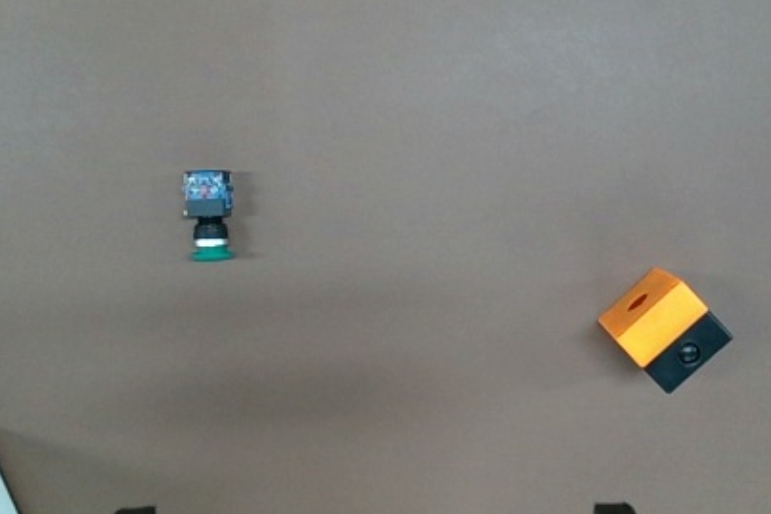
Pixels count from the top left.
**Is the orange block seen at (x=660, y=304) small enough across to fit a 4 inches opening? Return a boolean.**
True

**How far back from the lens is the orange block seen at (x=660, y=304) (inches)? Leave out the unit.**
23

